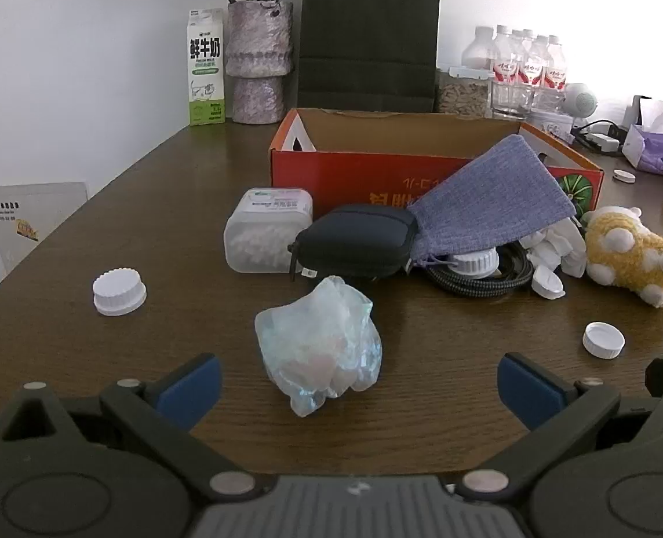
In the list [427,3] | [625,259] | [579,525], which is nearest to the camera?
[579,525]

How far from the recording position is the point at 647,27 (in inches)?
28.08

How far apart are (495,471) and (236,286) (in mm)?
279

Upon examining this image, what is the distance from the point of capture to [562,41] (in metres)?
0.769

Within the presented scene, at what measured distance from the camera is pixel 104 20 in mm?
785

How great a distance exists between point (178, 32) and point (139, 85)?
0.156 meters

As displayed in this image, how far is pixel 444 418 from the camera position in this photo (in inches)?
8.47

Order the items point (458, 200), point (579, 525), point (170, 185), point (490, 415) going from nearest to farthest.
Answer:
point (579, 525), point (490, 415), point (458, 200), point (170, 185)

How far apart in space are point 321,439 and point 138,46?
957 millimetres

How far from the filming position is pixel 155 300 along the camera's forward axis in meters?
0.302

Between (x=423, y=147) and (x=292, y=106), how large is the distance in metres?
0.370

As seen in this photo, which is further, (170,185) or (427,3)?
(427,3)

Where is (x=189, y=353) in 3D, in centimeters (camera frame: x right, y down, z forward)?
(-8.9, 5.3, 25.7)

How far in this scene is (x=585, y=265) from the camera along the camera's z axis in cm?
32.0

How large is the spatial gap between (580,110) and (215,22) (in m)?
0.791

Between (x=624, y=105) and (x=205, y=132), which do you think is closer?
(x=205, y=132)

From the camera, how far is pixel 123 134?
92.8 cm

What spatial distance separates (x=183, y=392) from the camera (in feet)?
0.360

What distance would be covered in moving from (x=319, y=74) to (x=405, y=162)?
47.0cm

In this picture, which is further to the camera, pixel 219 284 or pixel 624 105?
pixel 624 105

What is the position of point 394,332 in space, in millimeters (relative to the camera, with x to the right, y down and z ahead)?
(40, 41, 277)

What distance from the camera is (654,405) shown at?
0.075 m

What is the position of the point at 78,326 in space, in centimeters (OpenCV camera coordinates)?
(-18.2, 4.3, 27.1)
